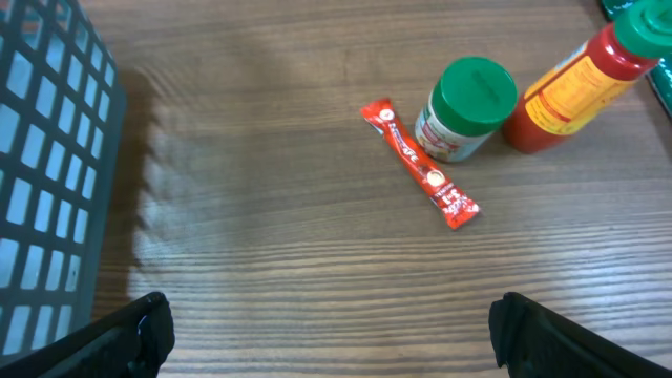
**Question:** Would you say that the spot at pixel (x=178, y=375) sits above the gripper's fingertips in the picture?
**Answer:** no

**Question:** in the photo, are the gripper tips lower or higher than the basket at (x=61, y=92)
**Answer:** lower

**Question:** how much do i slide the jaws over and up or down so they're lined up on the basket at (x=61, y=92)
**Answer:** 197 millimeters left, then 28 millimeters up

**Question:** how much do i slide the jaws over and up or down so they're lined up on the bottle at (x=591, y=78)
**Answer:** 194 millimeters right, then 36 millimeters up

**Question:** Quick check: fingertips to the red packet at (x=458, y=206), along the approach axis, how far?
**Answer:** 214 millimeters

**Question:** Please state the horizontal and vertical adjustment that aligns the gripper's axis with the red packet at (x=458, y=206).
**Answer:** 116 millimeters right, then 84 millimeters down

